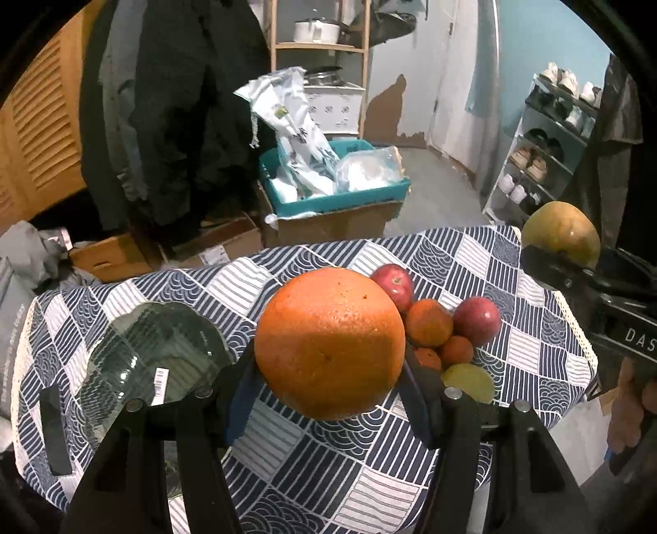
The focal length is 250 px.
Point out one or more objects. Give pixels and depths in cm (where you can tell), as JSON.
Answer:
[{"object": "clear glass bowl", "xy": [152, 362]}, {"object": "table", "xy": [320, 477], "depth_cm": 19.1}]

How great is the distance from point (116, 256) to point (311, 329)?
0.909m

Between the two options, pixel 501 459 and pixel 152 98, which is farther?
pixel 152 98

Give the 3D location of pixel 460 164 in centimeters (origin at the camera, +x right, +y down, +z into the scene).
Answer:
(99.2, -83.7, 154.7)

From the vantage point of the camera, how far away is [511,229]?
45.9 centimetres

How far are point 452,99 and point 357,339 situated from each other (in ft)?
6.588

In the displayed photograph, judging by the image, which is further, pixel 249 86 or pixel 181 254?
pixel 181 254

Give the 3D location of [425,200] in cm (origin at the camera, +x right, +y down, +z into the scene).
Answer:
(52.2, -40.5, 122.5)

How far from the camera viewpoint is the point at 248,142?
0.521m

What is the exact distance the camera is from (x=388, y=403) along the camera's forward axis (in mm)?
266

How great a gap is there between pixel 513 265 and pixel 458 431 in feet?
1.684

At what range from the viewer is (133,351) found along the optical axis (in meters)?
0.273

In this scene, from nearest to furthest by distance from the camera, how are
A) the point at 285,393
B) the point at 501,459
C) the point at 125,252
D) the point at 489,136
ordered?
the point at 501,459 → the point at 285,393 → the point at 125,252 → the point at 489,136

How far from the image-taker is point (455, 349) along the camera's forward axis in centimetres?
28.2

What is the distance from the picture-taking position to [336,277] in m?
0.094

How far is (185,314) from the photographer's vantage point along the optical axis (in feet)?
0.879

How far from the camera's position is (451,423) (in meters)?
0.058

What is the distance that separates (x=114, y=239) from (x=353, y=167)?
766mm
